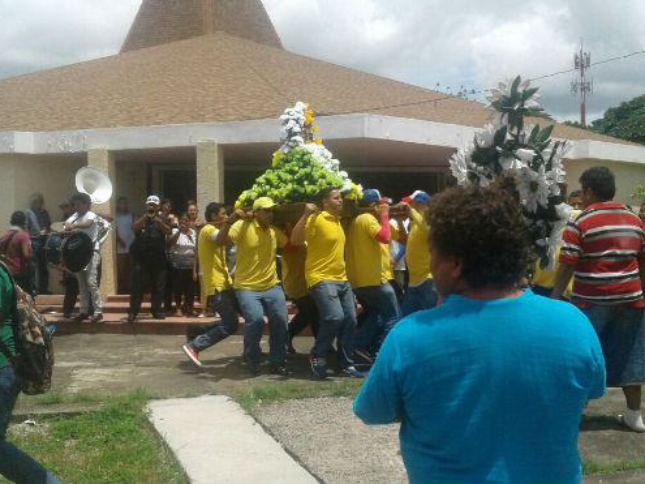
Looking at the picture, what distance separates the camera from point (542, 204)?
4267mm

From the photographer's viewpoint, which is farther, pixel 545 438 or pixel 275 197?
pixel 275 197

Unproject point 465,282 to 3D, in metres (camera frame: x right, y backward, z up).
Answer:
(0.39, -1.93, -0.11)

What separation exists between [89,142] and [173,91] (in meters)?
3.28

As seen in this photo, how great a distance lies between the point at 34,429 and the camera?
5389 mm

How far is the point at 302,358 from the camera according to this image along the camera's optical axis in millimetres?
7913

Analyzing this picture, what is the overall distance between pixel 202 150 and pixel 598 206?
7.81 metres

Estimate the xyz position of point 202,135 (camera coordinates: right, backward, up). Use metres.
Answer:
(-1.93, -11.62, 1.72)

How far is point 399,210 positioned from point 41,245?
267 inches

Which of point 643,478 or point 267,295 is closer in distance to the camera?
point 643,478

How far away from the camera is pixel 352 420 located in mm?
5304

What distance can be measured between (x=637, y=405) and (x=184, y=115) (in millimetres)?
10098

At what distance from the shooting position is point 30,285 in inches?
342

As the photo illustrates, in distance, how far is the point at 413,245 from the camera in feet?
22.2

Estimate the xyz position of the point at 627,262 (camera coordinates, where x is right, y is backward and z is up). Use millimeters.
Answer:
(2071, -4778, -142)

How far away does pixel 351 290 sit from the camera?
7002 mm

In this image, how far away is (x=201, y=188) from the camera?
37.5ft

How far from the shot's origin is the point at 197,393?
6.27 meters

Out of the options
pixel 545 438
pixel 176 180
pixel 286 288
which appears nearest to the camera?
pixel 545 438

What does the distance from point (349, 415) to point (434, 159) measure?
369 inches

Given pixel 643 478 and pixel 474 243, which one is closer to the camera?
pixel 474 243

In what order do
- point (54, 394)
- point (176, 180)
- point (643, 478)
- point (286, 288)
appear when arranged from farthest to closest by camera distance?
point (176, 180), point (286, 288), point (54, 394), point (643, 478)

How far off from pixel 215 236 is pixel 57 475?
11.1 ft
